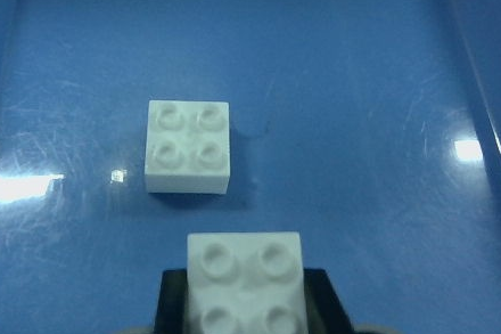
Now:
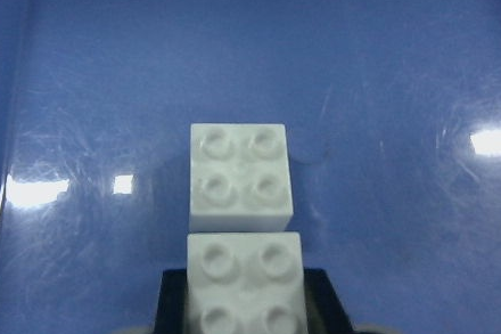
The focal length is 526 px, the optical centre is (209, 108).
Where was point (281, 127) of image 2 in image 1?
[225, 104]
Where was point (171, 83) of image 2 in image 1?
[138, 68]
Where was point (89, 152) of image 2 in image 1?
[64, 124]
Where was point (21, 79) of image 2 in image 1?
[8, 61]
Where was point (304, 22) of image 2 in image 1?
[257, 17]
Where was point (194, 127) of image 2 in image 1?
[151, 102]
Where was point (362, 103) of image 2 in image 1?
[302, 87]
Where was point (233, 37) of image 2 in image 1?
[195, 29]
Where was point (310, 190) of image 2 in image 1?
[251, 160]
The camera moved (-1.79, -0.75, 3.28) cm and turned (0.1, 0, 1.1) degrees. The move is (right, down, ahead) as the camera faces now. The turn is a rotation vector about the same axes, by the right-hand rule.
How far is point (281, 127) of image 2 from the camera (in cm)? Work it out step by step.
In image 1: (225, 104)
Lens distortion: small
Corrected for the turn = (225, 104) rotated by (-0.1, 0, -1.1) degrees = (225, 105)
Disparity in x = 225 - 281 = -56 px
Pixels from centre = 225 - 209 = 16 px
Depth = (focal length * move right - pixels from centre * move ahead) / disparity = (526 * (-1.79) - 16 * 3.28) / (-56) = (-941.54 - 52.48) / (-56) = -994.02 / (-56) = 17.8 cm
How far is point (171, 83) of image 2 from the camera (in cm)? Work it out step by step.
In image 1: (138, 68)
Lens distortion: small
Corrected for the turn = (138, 68) rotated by (-0.1, 0, -1.1) degrees = (137, 70)
Disparity in x = 137 - 171 = -34 px
Pixels from centre = 137 - 209 = -72 px
Depth = (focal length * move right - pixels from centre * move ahead) / disparity = (526 * (-1.79) - (-72) * 3.28) / (-34) = (-941.54 - (-236.16)) / (-34) = -705.38 / (-34) = 20.7 cm
